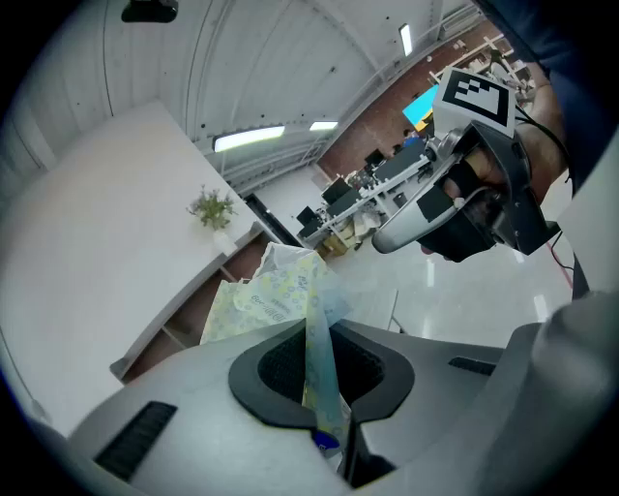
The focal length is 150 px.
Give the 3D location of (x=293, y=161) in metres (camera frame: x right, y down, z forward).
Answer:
(-0.491, -2.370, 3.600)

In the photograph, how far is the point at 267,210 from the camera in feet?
10.527

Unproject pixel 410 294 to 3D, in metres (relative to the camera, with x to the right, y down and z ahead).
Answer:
(1.013, 0.465, 1.299)

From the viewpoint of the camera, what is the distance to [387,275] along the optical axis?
5.697 feet

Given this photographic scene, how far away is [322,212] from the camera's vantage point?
9.303 ft

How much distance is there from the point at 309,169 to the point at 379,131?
2252 millimetres

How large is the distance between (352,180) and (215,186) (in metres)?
2.113

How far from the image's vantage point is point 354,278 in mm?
2177

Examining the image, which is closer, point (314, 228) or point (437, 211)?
point (437, 211)

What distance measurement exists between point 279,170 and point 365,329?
3.993 m

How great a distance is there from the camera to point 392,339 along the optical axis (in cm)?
6.8

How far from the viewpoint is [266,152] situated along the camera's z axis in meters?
2.575

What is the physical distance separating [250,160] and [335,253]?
2552mm

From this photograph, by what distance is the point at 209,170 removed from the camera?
2.245ft

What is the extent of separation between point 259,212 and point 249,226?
2831 millimetres

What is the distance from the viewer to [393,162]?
1.621 meters

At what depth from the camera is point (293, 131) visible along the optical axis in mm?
2493

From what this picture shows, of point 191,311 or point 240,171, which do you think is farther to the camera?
point 240,171

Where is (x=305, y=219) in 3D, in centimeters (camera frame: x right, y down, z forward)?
(-13.9, -62.5, 306.7)

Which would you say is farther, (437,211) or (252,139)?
(252,139)

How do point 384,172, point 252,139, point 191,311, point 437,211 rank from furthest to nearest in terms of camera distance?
point 384,172
point 252,139
point 191,311
point 437,211

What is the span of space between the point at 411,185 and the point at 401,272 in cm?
226.8

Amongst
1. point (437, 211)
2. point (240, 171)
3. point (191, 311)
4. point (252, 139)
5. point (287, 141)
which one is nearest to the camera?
point (437, 211)
